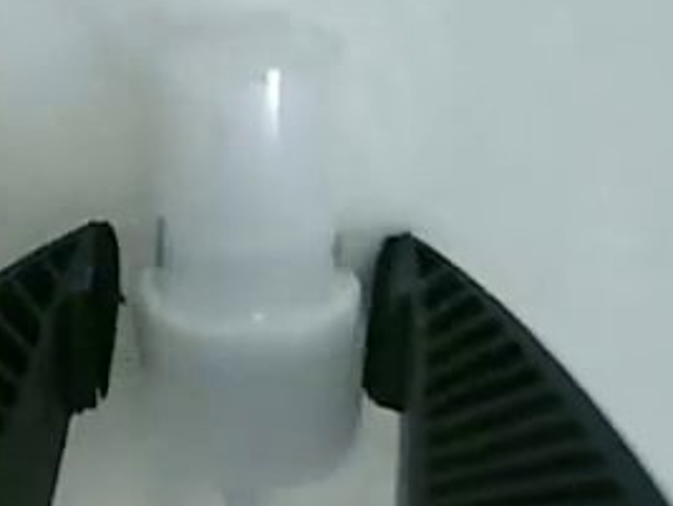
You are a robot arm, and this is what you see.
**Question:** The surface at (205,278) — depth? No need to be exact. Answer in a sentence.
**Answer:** The surface at (205,278) lies at roughly 130 millimeters from the camera.

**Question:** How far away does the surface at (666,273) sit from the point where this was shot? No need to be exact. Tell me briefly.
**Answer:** The surface at (666,273) sits 148 millimeters from the camera.

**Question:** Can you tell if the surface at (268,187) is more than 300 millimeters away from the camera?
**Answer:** No.

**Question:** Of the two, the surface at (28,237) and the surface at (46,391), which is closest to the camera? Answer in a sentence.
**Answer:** Between the surface at (46,391) and the surface at (28,237), the nearer to the camera turns out to be the surface at (46,391).

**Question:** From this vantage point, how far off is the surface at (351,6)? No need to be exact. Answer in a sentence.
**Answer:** As far as I can tell, the surface at (351,6) is 129 millimeters from the camera.

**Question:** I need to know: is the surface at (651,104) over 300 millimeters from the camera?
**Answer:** No.

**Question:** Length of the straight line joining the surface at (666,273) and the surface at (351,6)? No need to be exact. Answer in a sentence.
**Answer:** Between the surface at (666,273) and the surface at (351,6), the distance is 52 millimeters.

